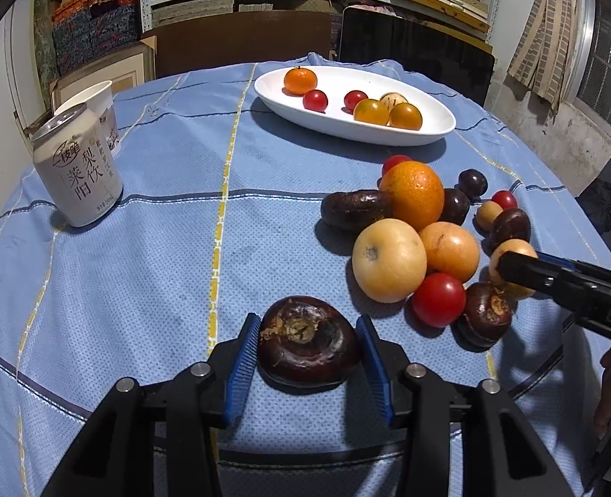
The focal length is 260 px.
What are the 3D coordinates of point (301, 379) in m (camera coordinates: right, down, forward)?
(-0.002, 0.053, 0.096)

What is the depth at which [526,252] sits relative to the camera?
0.408ft

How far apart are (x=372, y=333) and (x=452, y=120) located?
28.8 centimetres

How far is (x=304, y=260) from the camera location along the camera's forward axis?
15.3 centimetres

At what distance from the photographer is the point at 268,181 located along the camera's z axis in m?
0.195

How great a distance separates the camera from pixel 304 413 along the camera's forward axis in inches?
3.98

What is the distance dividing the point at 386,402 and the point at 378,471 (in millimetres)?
59

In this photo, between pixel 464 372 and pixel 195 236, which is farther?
pixel 195 236

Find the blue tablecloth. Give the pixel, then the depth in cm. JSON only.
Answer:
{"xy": [143, 275], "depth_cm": 13.7}

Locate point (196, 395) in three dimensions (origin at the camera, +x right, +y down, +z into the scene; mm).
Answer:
(-33, 43, 63)

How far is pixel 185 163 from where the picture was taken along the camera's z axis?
0.207 m

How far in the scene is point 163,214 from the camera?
0.169 metres

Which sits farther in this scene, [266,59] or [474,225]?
[266,59]

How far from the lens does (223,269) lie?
145mm

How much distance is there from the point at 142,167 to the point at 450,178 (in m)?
0.304

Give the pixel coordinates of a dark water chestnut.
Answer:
(309, 346)

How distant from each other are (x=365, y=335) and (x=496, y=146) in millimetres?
340

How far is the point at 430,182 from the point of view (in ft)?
0.470

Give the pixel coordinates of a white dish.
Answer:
[434,127]

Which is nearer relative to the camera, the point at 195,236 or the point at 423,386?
the point at 423,386

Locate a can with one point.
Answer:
(77, 169)

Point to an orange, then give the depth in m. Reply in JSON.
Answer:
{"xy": [413, 194], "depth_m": 0.143}
